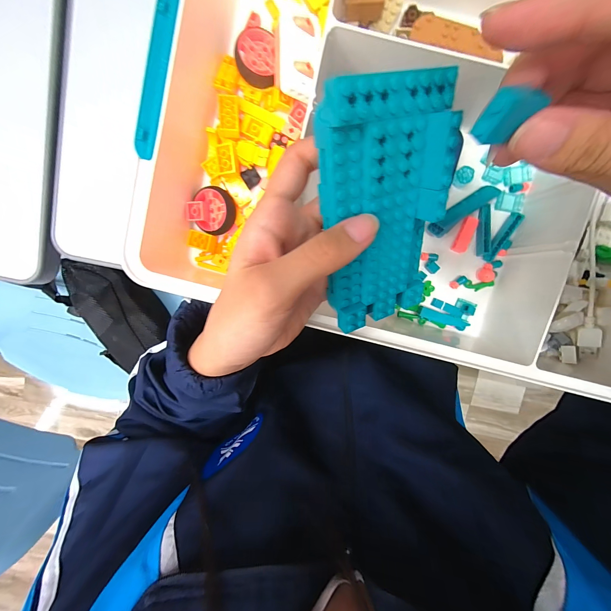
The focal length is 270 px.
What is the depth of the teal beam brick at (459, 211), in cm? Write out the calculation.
Edges: (429, 234), (495, 187)
Actual size ≈ 7.3 cm
Size in pixels = √((495 − 429)² + (234 − 187)²) = 81 px
Distance = focal length × actual size / size in pixels = 270 × 7.3 / 81 = 24.3 cm
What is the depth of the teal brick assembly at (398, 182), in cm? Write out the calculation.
Edges: (368, 74), (388, 317)
Actual size ≈ 13.0 cm
Size in pixels = √((388 − 368)² + (317 − 74)²) = 244 px
Distance = focal length × actual size / size in pixels = 270 × 13.0 / 244 = 14.4 cm
